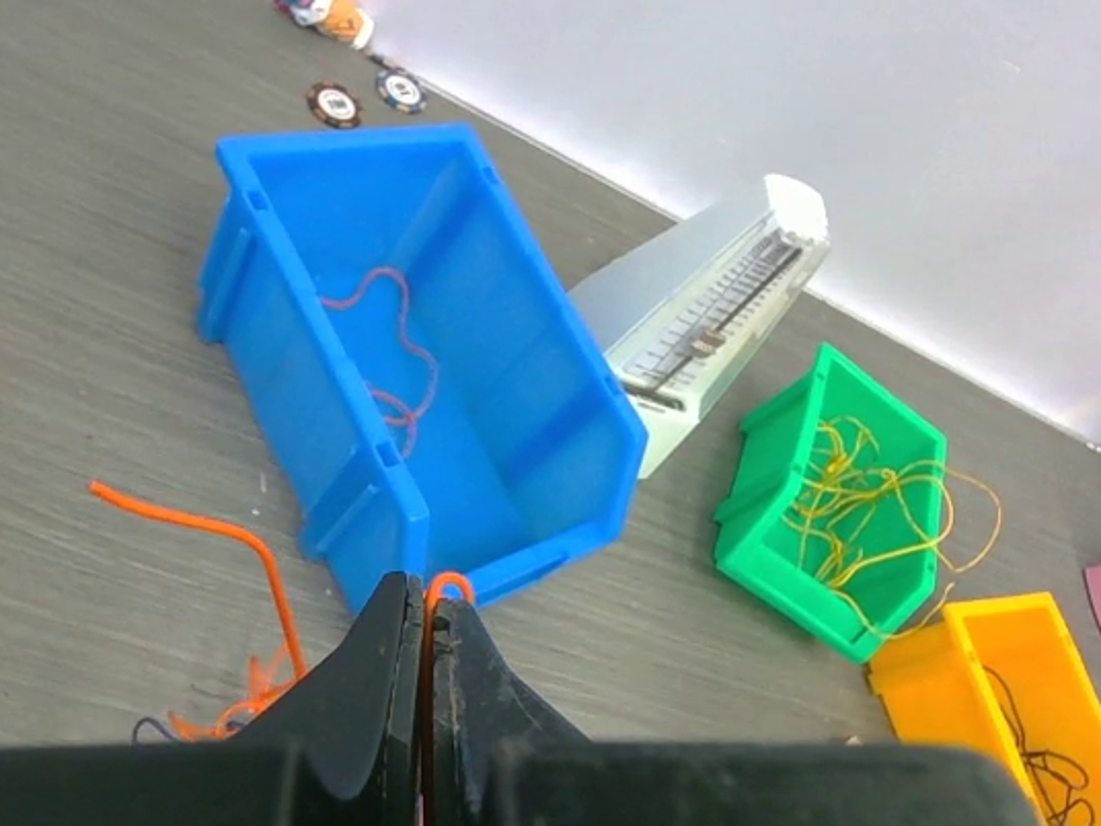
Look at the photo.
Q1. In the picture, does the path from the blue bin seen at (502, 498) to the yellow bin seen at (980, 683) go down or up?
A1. Down.

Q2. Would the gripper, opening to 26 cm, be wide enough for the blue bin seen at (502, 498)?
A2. Yes.

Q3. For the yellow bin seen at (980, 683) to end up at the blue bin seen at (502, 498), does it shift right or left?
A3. Left.

